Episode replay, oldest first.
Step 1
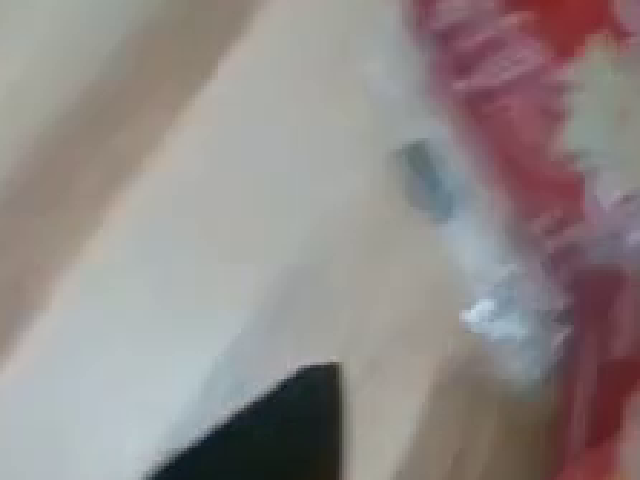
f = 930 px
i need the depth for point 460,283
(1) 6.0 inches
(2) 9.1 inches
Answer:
2
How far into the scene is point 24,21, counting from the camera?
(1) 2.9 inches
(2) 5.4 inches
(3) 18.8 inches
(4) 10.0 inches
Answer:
4
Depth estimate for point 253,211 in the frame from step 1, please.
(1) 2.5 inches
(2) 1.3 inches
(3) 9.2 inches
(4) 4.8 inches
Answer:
3
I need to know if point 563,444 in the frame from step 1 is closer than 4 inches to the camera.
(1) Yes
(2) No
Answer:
2
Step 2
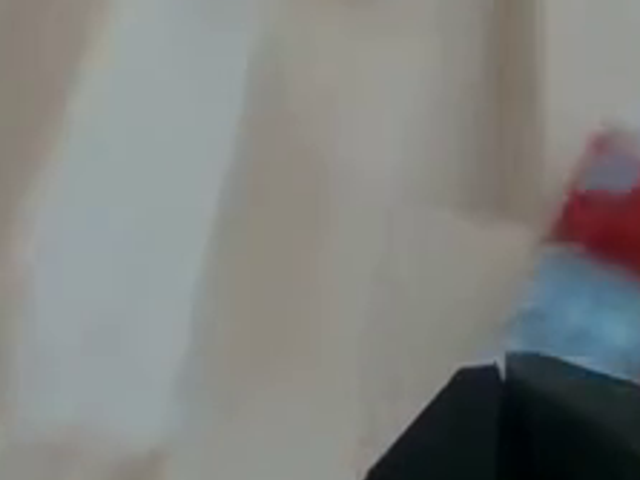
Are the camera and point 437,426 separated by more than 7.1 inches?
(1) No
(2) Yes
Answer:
1
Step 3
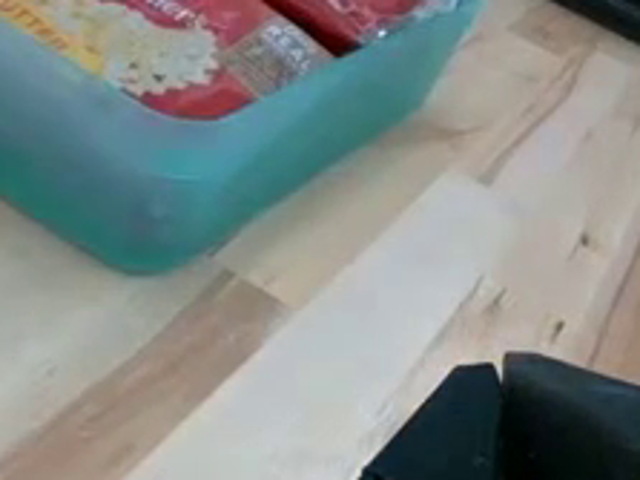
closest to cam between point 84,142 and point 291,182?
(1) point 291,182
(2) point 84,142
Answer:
2
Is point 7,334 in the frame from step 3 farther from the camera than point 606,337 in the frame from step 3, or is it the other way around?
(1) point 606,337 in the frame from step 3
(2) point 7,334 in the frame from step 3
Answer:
1
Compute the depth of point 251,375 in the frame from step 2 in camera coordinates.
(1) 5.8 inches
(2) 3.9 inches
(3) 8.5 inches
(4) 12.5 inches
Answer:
3
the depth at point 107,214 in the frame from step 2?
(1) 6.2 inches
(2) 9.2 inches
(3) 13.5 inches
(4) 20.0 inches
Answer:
2
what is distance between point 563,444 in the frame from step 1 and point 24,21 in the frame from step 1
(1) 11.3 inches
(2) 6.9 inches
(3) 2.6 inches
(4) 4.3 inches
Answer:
2
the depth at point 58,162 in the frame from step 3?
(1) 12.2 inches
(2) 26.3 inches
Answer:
1
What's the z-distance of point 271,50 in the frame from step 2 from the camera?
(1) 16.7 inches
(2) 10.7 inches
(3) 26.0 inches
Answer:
2
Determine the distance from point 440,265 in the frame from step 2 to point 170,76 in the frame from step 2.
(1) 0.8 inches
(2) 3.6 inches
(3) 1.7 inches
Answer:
2
